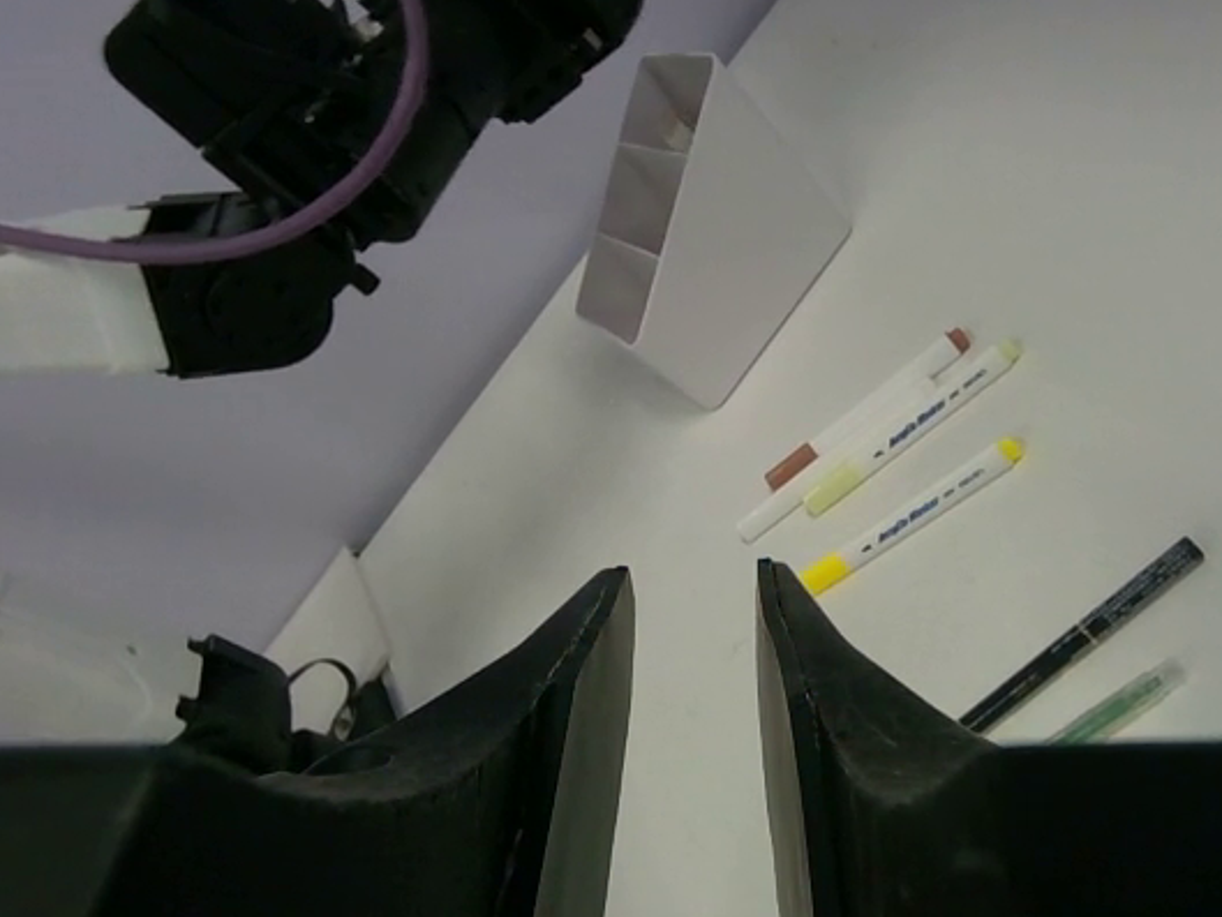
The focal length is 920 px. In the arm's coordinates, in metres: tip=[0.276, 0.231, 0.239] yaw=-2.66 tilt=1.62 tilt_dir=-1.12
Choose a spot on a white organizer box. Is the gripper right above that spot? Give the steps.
White organizer box: pixel (717, 227)
Spot straight below the gripper: (1151, 912)
Offset right in the picture ≈ -0.090 m
Offset up in the picture ≈ 0.342 m
Picture right, in the arm's axes = (cos(yaw), sin(yaw)) = (cos(-2.66), sin(-2.66)) = (-0.886, -0.463)
Picture up, in the arm's axes = (-sin(yaw), cos(yaw)) = (0.463, -0.886)
Move = offset right * picture right + offset up * picture up = -0.090 * (-0.886, -0.463) + 0.342 * (0.463, -0.886) = (0.238, -0.261) m
New position = tip + move = (0.276, 0.231) + (0.238, -0.261) = (0.514, -0.030) m
Distance to move = sqrt(0.238^2 + (-0.261)^2) = 0.353 m
Lined up (within 0.02 m)? 0.353 >= 0.02, so no
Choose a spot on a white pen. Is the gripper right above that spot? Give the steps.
White pen: pixel (959, 384)
Spot straight below the gripper: (1151, 912)
Offset right in the picture ≈ -0.009 m
Offset up in the picture ≈ 0.228 m
Picture right, in the arm's axes = (cos(yaw), sin(yaw)) = (cos(-2.66), sin(-2.66)) = (-0.886, -0.463)
Picture up, in the arm's axes = (-sin(yaw), cos(yaw)) = (0.463, -0.886)
Move = offset right * picture right + offset up * picture up = -0.009 * (-0.886, -0.463) + 0.228 * (0.463, -0.886) = (0.114, -0.198) m
New position = tip + move = (0.276, 0.231) + (0.114, -0.198) = (0.390, 0.033) m
Distance to move = sqrt(0.114^2 + (-0.198)^2) = 0.228 m
Lined up (within 0.02 m)? 0.228 >= 0.02, so no
